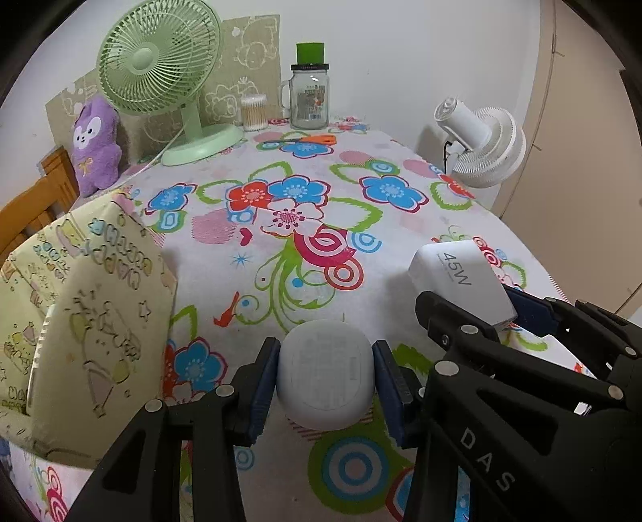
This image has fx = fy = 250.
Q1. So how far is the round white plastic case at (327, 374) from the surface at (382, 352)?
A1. Around 2.5 cm

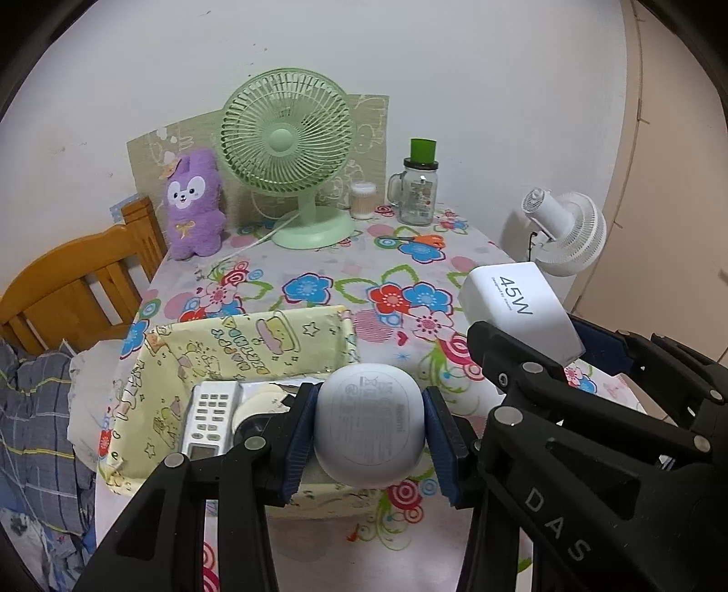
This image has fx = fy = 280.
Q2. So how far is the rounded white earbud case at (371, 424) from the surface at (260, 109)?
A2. Around 41.2 cm

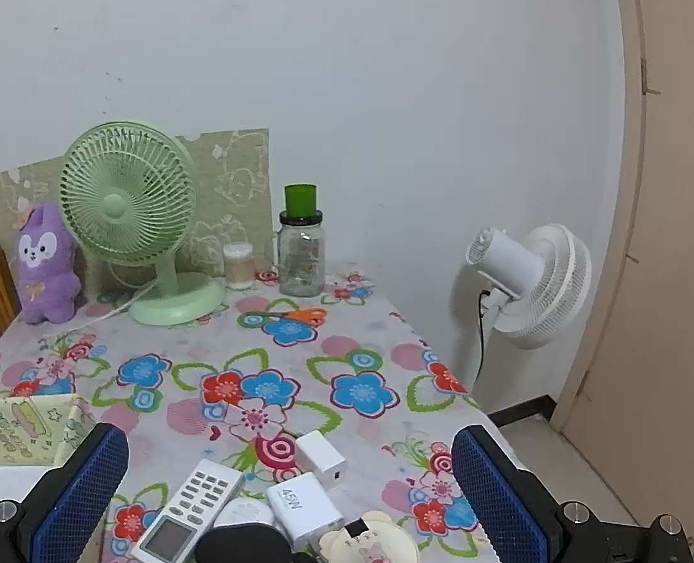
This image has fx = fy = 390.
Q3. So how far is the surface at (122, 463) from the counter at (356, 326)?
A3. Around 50.2 cm

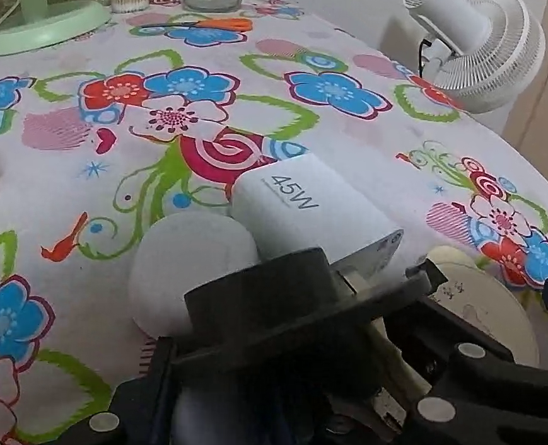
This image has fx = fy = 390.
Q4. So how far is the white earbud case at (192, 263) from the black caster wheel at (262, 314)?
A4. Around 4.5 cm

